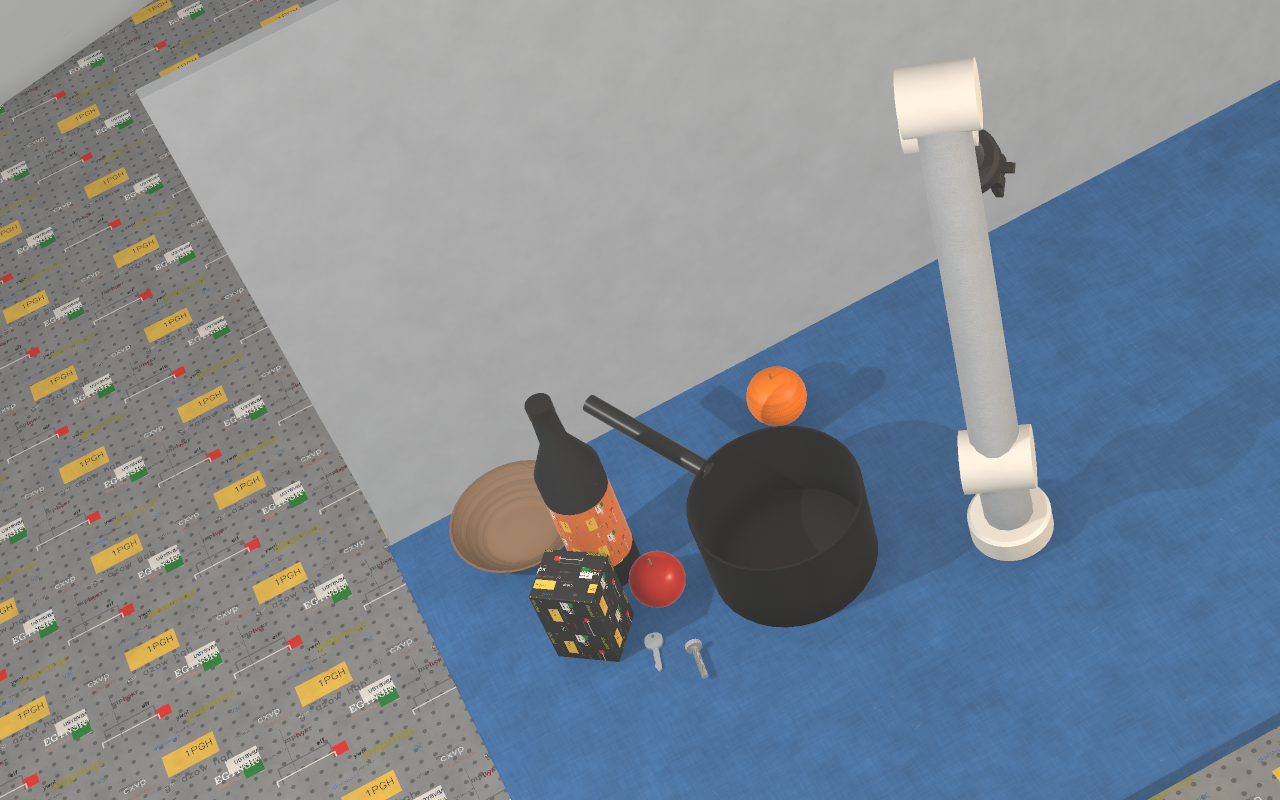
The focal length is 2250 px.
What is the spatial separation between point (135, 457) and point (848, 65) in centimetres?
167.7

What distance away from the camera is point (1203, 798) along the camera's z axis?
10.255ft

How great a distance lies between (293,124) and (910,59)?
2.867 feet

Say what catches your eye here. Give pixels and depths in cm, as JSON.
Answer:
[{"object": "bowl", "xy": [503, 521], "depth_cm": 270.7}, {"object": "pot", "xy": [773, 518], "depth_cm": 260.9}]

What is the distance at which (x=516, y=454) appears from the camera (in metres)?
3.252

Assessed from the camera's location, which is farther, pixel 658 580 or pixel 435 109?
pixel 435 109

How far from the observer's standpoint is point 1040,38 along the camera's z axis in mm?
3147

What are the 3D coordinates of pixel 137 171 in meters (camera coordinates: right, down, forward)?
(-1.026, -0.466, 4.586)

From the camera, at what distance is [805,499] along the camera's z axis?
2.615 meters

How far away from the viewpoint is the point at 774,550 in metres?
2.579

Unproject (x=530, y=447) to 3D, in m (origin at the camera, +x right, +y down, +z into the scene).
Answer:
(-0.159, 0.069, 3.255)

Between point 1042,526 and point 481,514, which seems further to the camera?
point 481,514

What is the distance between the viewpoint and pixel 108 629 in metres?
3.822

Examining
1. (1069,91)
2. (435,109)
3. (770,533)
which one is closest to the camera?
(770,533)

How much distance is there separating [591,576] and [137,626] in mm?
1571

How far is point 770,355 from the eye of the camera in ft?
9.103

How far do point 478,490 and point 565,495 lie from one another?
0.273 metres

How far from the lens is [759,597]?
2.473 metres
